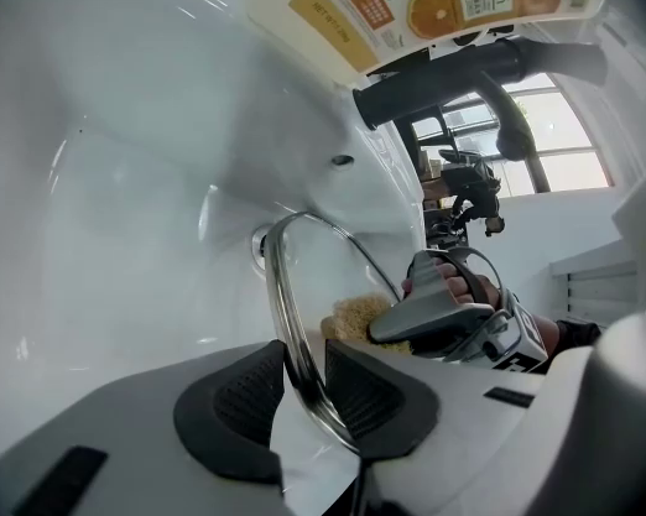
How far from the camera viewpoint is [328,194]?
8.56 inches

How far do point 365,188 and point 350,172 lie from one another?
0.128 feet

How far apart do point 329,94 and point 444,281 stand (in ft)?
0.590

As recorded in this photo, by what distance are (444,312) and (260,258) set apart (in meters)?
0.173

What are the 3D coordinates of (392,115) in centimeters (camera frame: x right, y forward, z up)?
(7.1, 15.1, 13.7)

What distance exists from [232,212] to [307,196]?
8.9cm

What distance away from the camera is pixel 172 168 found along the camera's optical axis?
115 mm

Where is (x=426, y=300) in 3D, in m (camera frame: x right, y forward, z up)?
(0.085, 0.145, -0.035)

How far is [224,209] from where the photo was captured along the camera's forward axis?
0.516 feet

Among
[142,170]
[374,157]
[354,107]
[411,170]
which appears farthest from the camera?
[411,170]

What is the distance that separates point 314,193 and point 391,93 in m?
0.131

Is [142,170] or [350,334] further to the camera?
[350,334]

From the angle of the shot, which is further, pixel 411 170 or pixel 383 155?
pixel 411 170

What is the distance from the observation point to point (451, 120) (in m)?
3.281

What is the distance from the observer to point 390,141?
23.2 cm

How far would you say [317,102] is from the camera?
118 mm

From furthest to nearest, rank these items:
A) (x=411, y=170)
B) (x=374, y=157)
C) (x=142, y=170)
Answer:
(x=411, y=170)
(x=374, y=157)
(x=142, y=170)

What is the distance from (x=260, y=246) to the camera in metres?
0.186

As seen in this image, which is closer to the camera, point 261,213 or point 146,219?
point 146,219

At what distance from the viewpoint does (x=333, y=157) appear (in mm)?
169

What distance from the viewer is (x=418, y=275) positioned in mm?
167

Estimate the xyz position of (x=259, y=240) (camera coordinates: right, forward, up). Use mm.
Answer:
(-65, 185, 18)

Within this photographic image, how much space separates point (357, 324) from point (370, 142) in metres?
0.179
